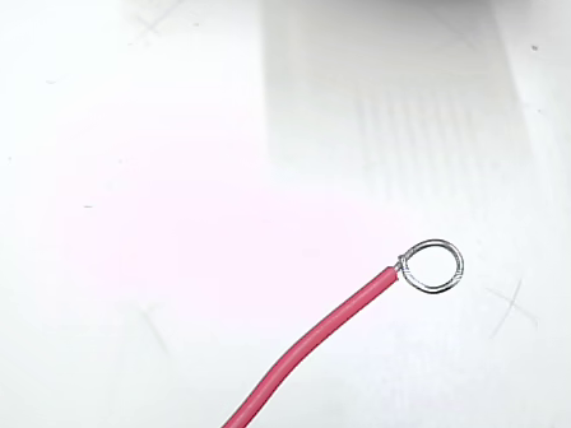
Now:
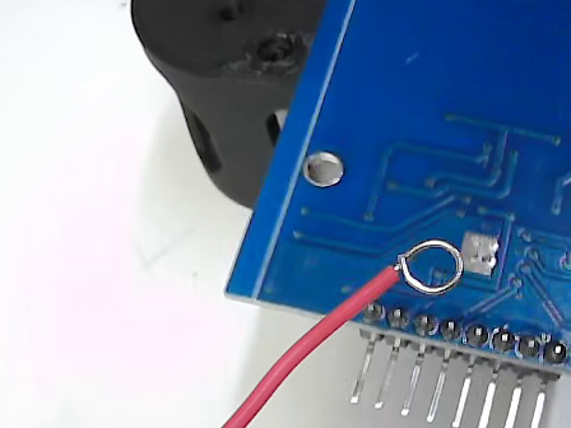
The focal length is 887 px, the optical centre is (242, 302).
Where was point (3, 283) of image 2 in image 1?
[17, 62]
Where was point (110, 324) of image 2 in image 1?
[130, 63]
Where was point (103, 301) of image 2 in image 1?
[118, 51]
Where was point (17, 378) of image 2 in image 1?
[54, 120]
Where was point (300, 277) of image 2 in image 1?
out of view
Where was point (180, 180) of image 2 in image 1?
out of view
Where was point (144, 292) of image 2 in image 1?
[153, 38]
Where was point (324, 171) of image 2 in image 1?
out of view
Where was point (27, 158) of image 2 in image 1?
out of view
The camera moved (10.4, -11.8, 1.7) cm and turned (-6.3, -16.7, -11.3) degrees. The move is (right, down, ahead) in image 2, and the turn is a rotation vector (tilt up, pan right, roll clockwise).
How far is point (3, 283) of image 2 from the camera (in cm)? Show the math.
Match in image 1: (17, 62)
Lens distortion: too large to triangulate
Depth by eye ≈ 27.4 cm
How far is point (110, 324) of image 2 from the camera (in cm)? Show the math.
Match in image 1: (130, 63)
Lens distortion: too large to triangulate
Depth by eye ≈ 26.0 cm
